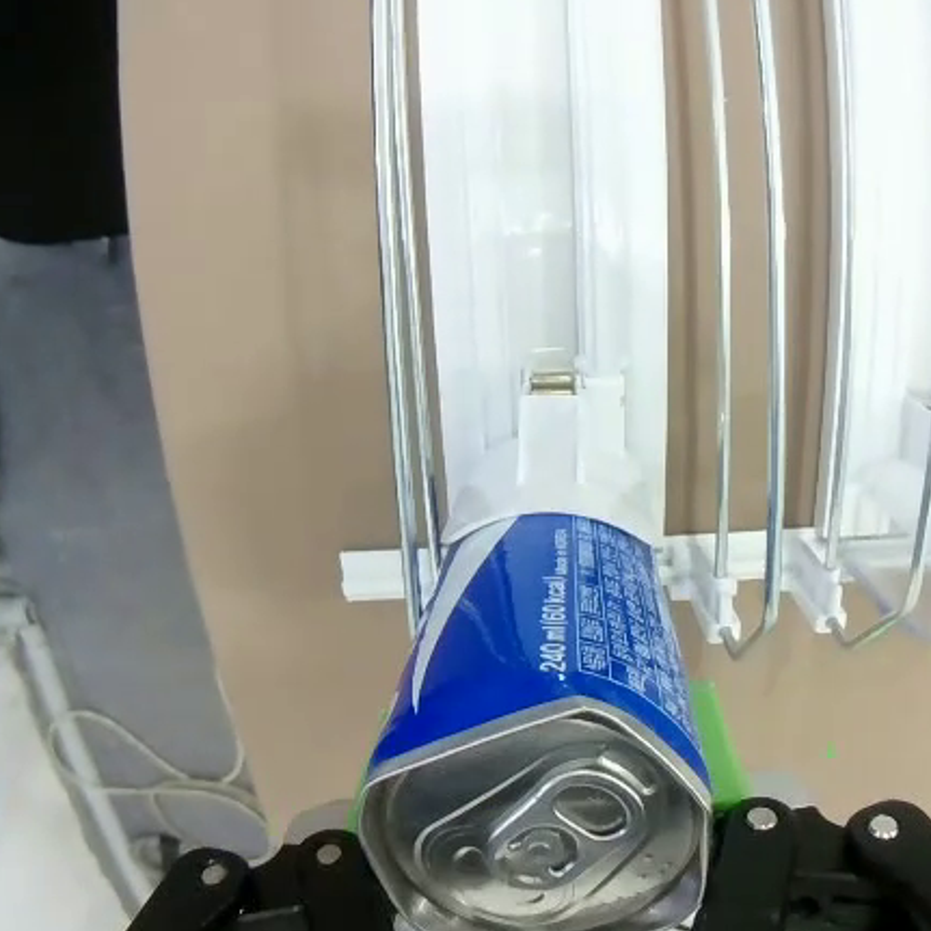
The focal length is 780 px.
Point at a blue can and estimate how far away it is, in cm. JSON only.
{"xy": [551, 677], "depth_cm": 10.5}
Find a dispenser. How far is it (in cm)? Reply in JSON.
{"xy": [560, 290], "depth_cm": 20.7}
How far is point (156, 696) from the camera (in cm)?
133.4
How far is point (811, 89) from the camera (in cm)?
18.9
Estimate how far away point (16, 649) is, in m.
1.268
